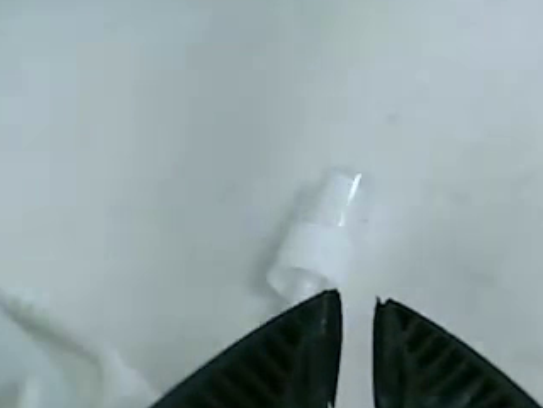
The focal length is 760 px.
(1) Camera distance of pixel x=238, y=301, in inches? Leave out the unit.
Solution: 9.7
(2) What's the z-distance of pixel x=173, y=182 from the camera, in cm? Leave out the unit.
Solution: 28.2
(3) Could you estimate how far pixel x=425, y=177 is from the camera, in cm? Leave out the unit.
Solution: 25.6
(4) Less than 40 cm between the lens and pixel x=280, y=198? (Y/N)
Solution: Y
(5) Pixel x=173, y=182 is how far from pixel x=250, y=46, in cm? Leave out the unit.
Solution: 7.0
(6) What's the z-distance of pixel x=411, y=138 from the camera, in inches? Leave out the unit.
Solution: 10.5
